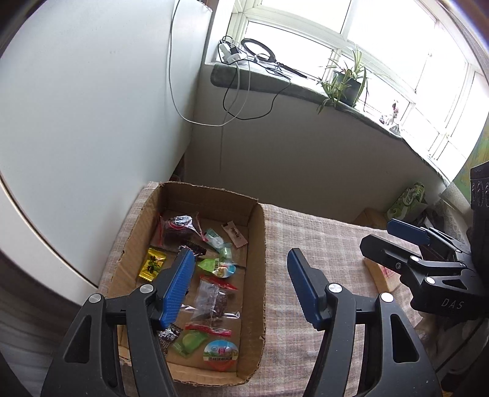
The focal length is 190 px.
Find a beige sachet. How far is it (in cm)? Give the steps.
Pixel: (234, 233)
Edge pixels: (226, 223), (243, 246)
Span in the image = sqrt((243 - 226)**2 + (246 - 223)**2) = 29 px
Actual span ~ 4.8 cm
Distance = focal length * actual span / span in the image = 190 * 4.8 / 29 = 31.4 cm
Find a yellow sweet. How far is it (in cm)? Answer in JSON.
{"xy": [152, 264], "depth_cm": 23.4}
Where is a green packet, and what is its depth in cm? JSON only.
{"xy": [189, 341], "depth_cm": 17.7}
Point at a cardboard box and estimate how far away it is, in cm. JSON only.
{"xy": [258, 244], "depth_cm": 26.0}
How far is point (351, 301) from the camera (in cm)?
6.3
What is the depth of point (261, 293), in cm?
19.9
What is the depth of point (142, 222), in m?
0.236
